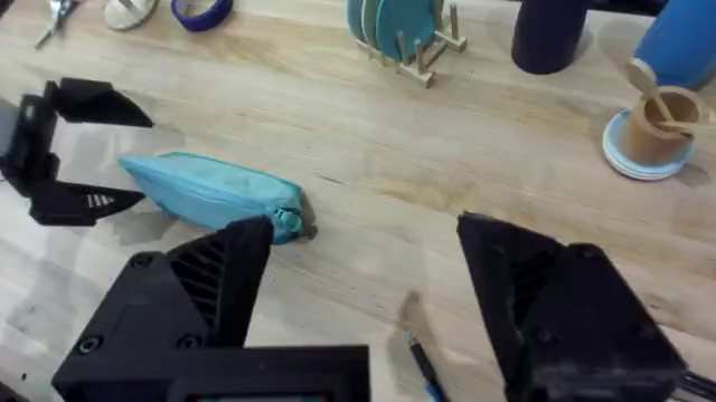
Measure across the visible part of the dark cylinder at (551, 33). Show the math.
Real size ≈ 7.3 cm
Endpoints: (516, 23), (578, 42)
Apparent size = √((578 − 516)² + (42 − 23)²) = 65 px
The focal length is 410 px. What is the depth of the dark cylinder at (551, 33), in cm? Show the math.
Depth = focal length × real size / apparent size = 410 × 7.3 / 65 = 46.0 cm
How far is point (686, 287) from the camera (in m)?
0.39
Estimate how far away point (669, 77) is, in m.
0.42
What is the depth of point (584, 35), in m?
0.51
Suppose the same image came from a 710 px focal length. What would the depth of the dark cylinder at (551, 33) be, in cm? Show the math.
Depth = focal length × real size / apparent size = 710 × 7.3 / 65 = 79.7 cm
